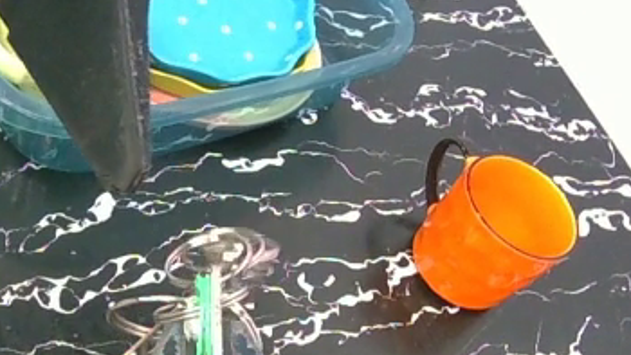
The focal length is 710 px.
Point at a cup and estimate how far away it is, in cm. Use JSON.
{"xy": [496, 256], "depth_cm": 47.3}
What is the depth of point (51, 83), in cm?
18.3
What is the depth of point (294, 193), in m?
0.547
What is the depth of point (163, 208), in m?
0.505
